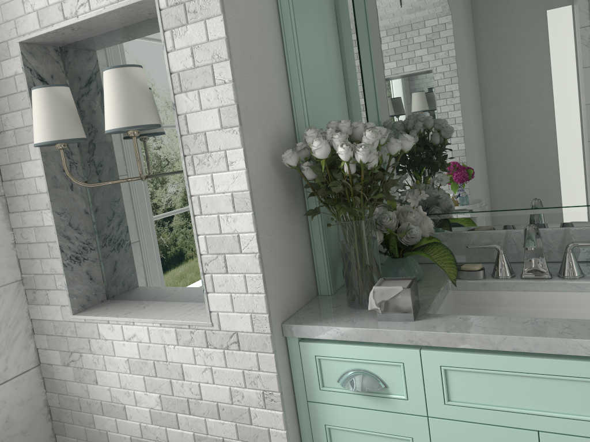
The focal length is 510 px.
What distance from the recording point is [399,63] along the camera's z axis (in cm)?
210

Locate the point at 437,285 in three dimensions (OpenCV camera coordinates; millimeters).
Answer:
(520, 316, 1869)

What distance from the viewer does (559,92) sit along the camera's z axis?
186 centimetres

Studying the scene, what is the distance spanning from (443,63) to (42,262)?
181 cm

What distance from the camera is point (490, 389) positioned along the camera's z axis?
143cm

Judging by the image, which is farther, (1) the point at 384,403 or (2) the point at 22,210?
(2) the point at 22,210

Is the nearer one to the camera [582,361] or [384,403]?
[582,361]

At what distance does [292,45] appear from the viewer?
1.83m

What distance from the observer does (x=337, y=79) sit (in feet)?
7.02

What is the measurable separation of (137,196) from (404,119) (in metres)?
1.13

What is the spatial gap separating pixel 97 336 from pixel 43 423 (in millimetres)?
568

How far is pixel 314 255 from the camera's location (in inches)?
76.0

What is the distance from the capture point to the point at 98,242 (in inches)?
86.4

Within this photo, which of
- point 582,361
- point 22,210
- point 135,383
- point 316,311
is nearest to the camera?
point 582,361

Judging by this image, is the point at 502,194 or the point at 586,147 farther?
the point at 502,194

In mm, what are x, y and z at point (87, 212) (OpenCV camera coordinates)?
(-881, 56, 2165)

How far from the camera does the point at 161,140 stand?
195cm

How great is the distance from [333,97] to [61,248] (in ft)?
4.12

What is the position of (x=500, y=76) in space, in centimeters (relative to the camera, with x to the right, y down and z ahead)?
(78, -47, 193)

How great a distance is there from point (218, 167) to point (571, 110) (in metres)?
1.28

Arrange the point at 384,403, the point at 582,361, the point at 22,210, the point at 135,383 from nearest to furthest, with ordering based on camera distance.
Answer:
the point at 582,361 < the point at 384,403 < the point at 135,383 < the point at 22,210

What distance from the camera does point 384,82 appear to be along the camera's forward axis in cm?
214

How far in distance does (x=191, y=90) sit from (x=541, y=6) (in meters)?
1.28
